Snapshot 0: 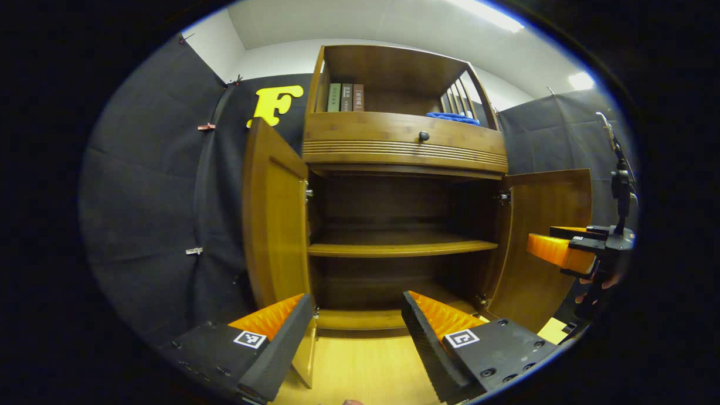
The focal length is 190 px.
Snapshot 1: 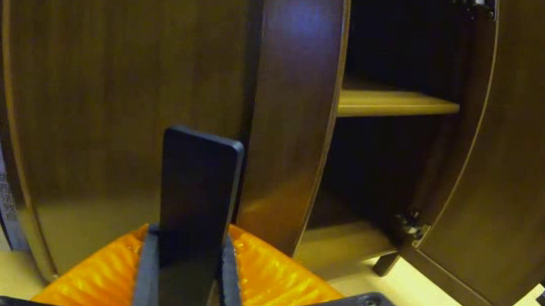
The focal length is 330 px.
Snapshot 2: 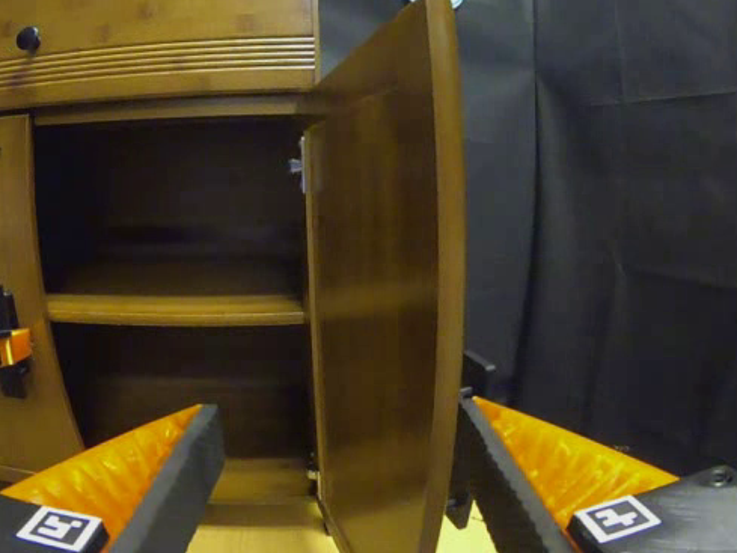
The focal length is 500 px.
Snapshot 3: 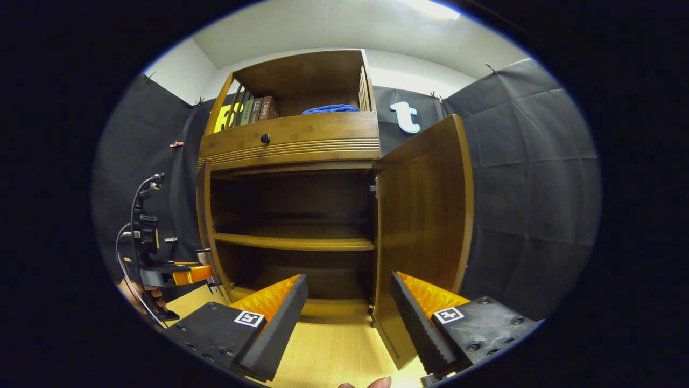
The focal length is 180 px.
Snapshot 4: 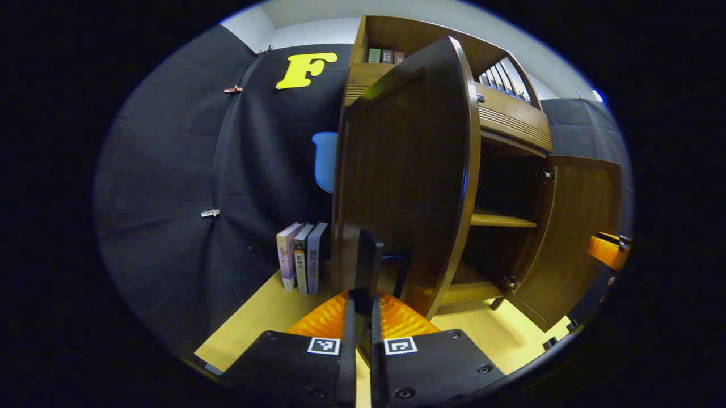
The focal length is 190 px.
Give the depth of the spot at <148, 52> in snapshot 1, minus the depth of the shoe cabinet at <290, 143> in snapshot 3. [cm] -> -21.8 cm.
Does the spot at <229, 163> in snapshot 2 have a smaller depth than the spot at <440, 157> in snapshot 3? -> No.
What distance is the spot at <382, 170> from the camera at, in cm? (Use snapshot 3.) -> 33.4 cm.
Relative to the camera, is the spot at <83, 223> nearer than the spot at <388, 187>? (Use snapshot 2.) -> No.
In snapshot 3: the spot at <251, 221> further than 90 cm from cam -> No.
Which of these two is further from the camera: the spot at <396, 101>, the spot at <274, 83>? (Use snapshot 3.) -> The spot at <396, 101>.
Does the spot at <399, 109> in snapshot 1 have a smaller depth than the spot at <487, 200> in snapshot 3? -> Yes.
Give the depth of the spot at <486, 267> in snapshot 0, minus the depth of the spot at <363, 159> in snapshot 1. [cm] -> -17.2 cm.
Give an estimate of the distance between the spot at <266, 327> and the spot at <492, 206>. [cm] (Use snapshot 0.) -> 62.2 cm.
